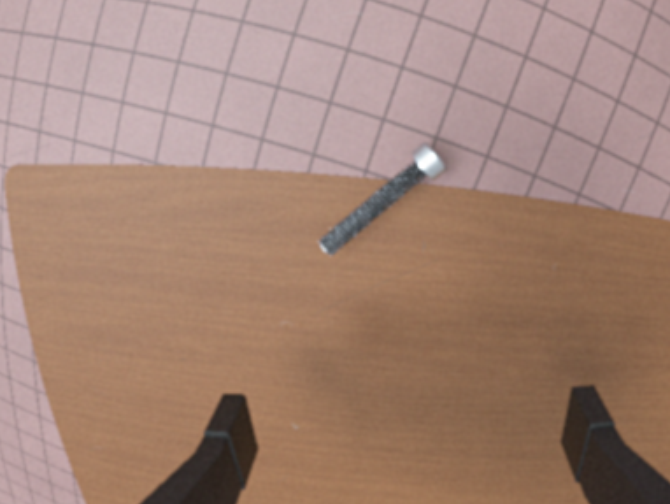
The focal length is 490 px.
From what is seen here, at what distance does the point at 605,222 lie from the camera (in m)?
0.168

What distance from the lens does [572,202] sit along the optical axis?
0.167 meters

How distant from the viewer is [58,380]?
0.219 metres

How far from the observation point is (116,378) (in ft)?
0.701

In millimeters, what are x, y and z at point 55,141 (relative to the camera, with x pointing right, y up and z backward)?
(-116, 47, -178)

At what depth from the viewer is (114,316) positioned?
202 mm

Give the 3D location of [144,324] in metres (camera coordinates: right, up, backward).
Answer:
(-0.083, -0.030, -0.202)

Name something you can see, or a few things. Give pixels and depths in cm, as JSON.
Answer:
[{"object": "bolt", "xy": [384, 197], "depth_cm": 16.5}]

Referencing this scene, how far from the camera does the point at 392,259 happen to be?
181 millimetres

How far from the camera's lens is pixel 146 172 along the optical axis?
0.587 feet

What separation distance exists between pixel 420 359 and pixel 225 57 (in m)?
0.138

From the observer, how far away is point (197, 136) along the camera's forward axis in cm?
17.3
